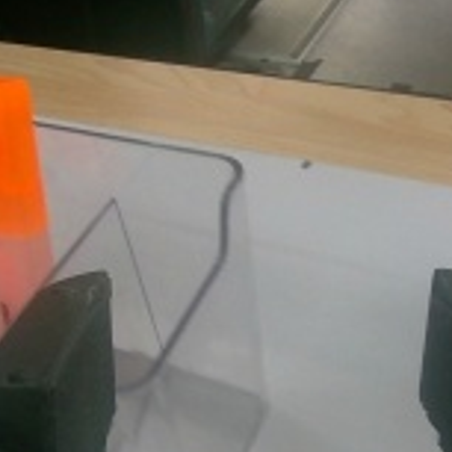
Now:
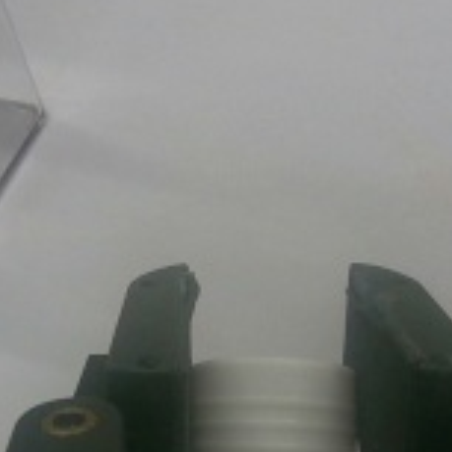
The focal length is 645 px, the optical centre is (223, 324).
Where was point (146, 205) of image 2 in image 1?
out of view
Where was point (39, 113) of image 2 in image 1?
[262, 401]
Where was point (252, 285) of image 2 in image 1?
out of view
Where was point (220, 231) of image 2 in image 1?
out of view
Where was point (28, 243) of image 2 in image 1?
out of view
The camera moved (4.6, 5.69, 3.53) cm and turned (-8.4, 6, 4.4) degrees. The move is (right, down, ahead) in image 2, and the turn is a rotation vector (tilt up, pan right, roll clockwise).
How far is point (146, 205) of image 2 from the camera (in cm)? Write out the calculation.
Same point in image 1: out of view, so can't triangulate
Depth ≈ 17.5 cm
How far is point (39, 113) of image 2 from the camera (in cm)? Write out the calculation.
Same point in image 1: (262, 401)
Lens distortion: small
With the camera's turn undone = (262, 401) rotated by (8.4, -6, -4.4) degrees = (196, 305)
Disparity in y = 305 - 113 = 192 px
Pixels from centre = 305 - 324 = -19 px
Depth = (focal length · move down - pixels from centre · move ahead) / disparity = (645 · 5.69 - (-19) · 3.53) / 192 = (3670.05 - (-67.07)) / 192 = 3737.12 / 192 = 19.5 cm
